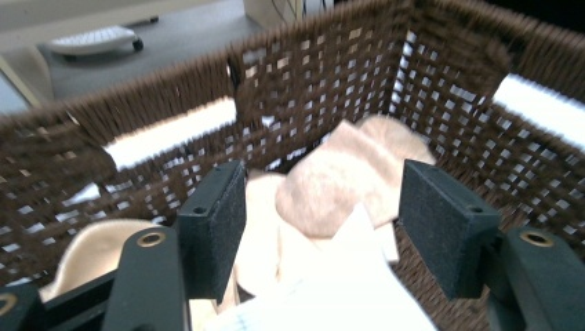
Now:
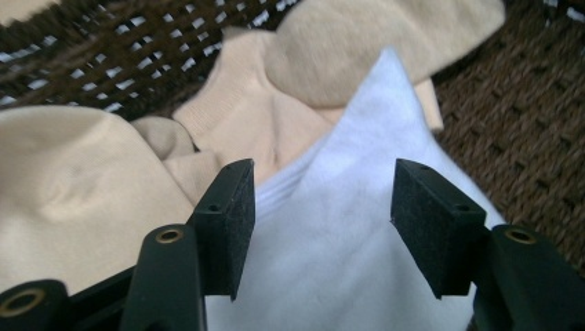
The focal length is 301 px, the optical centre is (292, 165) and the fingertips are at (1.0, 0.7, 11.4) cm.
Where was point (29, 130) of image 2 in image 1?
[108, 235]
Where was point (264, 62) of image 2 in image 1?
[275, 200]
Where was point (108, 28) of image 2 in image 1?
[177, 172]
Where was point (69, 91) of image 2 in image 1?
[139, 210]
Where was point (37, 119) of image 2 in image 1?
[116, 229]
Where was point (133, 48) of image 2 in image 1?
[187, 184]
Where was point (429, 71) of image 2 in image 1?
[390, 217]
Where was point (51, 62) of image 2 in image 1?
[137, 192]
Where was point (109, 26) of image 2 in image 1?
[178, 171]
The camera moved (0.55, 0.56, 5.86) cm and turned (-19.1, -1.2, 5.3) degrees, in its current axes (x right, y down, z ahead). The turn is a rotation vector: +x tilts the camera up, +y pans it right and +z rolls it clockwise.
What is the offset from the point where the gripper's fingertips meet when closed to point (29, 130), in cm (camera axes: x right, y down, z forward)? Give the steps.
In image 1: (108, 235)
Lens distortion: small
Corrected for the turn = (108, 235) rotated by (19.1, 1.2, -5.3) degrees = (124, 149)
Parallax in x = 124 − 29 = 95 px
Pixels from centre = 124 − 292 = -168 px
Depth = (focal length × move right − pixels from centre × move ahead) / parallax = (301 × 0.55 − (-168) × 5.86) / 95 = (165.55 − (-984.48)) / 95 = 1150.03 / 95 = 12.1 cm
Right of the camera = (x − centre x) × depth / focal length = (29 − 292) × 12.1 / 301 = -10.6 cm
Down from the camera = (y − centre y) × depth / focal length = (130 − 165) × 12.1 / 301 = -1.4 cm
Offset = (right, down, depth) − fingertips = (-10.6, -1.4, 12.1) − (1.0, 0.7, 11.4) = (-11.6, -2.1, 0.7) cm
If I closed now, would that point be between the fingertips? no
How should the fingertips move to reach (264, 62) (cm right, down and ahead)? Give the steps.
In image 1: (275, 200)
Lens distortion: small
Corrected for the turn = (275, 200) rotated by (19.1, 1.2, -5.3) degrees = (280, 100)
Parallax in y = 100 − 62 = 38 px
Pixels from centre = 100 − 165 = -65 px
Depth = (focal length × move down − pixels from centre × move ahead) / parallax = (301 × 0.56 − (-65) × 5.86) / 38 = (168.56 − (-380.9)) / 38 = 549.46 / 38 = 14.5 cm
Right of the camera = (x − centre x) × depth / focal length = (264 − 292) × 14.5 / 301 = -1.3 cm
Down from the camera = (y − centre y) × depth / focal length = (62 − 165) × 14.5 / 301 = -5.0 cm
Offset = (right, down, depth) − fingertips = (-1.3, -5.0, 14.5) − (1.0, 0.7, 11.4) = (-2.3, -5.7, 3.1) cm
If I closed now, would that point be between the fingertips? no
